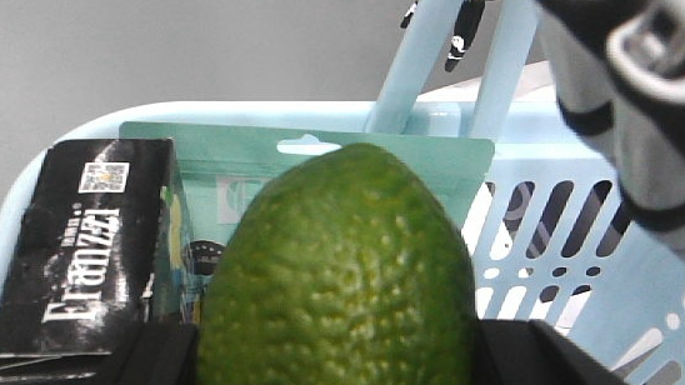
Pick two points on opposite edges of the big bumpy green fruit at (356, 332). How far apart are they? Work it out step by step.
Real size ≈ 4.5 cm
Opposite edges: (200, 332), (470, 332)
Apparent size = 470 - 200 = 270 px
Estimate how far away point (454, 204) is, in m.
0.24
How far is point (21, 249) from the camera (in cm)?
18.6
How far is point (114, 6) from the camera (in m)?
1.44
